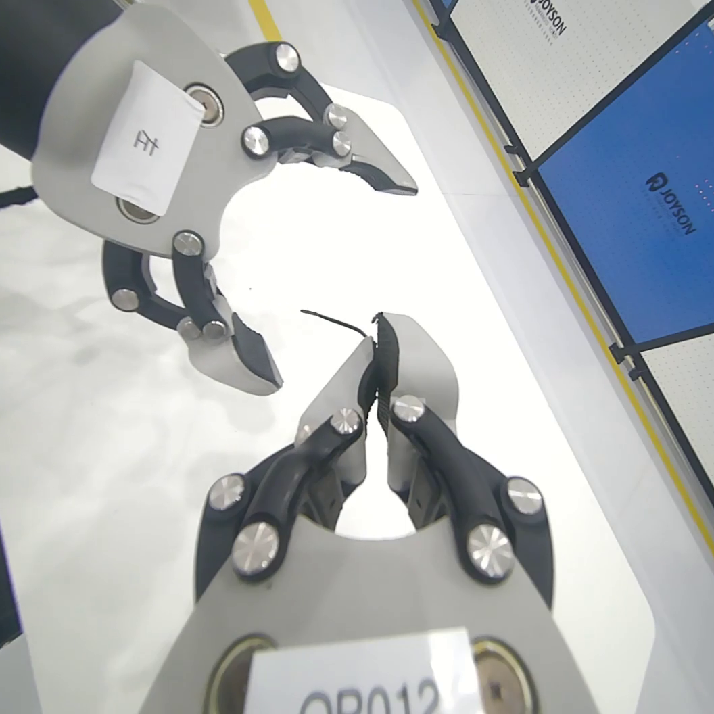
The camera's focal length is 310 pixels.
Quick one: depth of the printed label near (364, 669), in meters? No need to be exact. 0.04 meters
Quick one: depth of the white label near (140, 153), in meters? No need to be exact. 0.09 meters
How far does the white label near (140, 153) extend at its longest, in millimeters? 39 millimeters
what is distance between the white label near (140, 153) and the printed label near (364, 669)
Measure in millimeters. 139 millimeters
